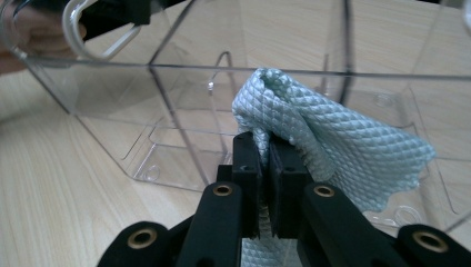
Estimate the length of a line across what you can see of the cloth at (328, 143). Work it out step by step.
Real span ≈ 8.0 cm
Edge pixels: (236, 98), (415, 186)
Span in the image = √((415 − 236)² + (186 − 98)²) = 199 px
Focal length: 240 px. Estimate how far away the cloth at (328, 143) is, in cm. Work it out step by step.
Distance from the camera = focal length × real span / span in the image = 240 × 8.0 / 199 = 9.6 cm
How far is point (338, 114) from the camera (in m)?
0.090
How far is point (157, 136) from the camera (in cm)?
25.1
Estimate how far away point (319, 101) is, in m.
0.091
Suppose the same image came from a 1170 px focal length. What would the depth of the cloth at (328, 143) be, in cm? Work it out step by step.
Distance from the camera = focal length × real span / span in the image = 1170 × 8.0 / 199 = 47.0 cm
